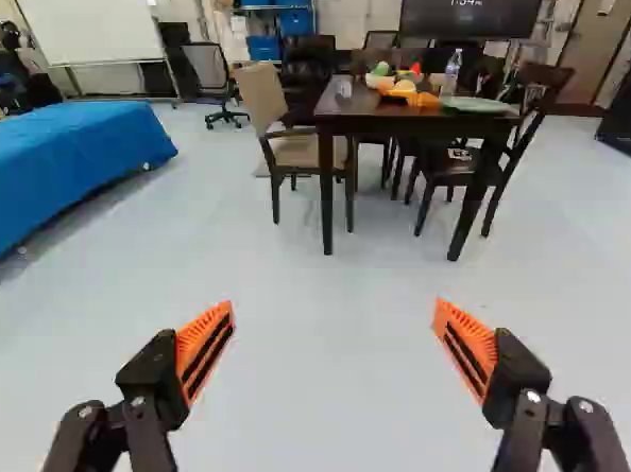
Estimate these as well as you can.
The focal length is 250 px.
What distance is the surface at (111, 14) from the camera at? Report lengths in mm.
I'd estimate 3749 mm.
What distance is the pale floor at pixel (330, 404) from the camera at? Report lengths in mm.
I'd estimate 831 mm.
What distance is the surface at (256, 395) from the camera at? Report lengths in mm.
I'd estimate 872 mm.
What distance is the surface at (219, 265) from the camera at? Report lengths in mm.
I'd estimate 1382 mm.
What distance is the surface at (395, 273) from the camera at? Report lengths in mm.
I'd estimate 1273 mm.
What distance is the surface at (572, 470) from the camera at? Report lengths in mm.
I'd estimate 82 mm.
